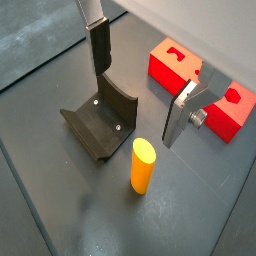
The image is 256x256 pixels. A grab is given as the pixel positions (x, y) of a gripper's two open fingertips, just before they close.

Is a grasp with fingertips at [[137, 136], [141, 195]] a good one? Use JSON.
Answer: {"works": true}

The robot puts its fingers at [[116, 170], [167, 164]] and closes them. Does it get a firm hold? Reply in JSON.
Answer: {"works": true}

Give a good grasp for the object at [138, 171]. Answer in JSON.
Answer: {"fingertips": [[124, 157], [159, 169]]}

